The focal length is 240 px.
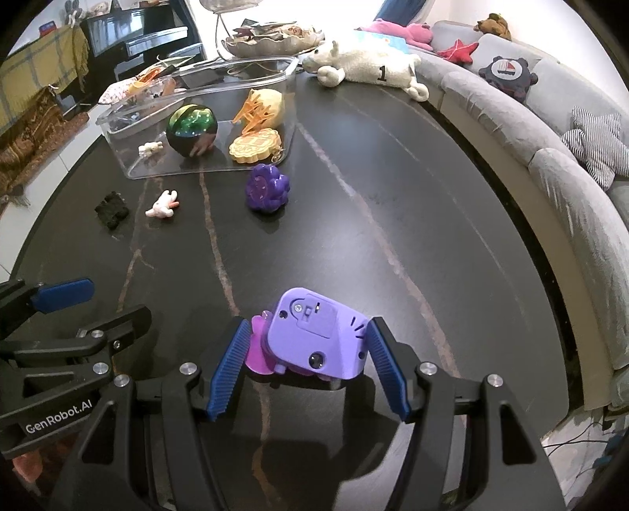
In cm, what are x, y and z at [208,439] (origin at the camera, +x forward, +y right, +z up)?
(10.2, -5.8, -10.7)

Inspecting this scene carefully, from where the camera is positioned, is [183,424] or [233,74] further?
[233,74]

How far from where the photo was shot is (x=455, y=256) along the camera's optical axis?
17.4 cm

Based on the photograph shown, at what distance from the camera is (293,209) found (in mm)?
201

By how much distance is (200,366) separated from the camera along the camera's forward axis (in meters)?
0.073

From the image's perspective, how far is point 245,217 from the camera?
0.641 ft

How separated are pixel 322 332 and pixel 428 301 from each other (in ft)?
0.297

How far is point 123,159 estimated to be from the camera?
0.214 meters

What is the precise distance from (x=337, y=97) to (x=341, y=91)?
1.71 inches

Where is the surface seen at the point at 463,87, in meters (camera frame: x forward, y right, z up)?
(0.700, 0.687, 0.741)

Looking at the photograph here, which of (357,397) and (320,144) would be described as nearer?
(357,397)

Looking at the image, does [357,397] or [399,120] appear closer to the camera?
[357,397]

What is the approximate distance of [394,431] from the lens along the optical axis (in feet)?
0.347

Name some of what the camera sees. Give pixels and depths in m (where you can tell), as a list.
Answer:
- purple toy car [315, 340]: 0.105 m
- white plush animal [366, 69]: 0.401 m
- grey sofa [550, 130]
- tiered metal tray [270, 43]

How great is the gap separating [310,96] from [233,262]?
1.174ft

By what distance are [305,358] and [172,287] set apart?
11.6cm

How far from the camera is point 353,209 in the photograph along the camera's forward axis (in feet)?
0.658

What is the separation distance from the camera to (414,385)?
66 mm
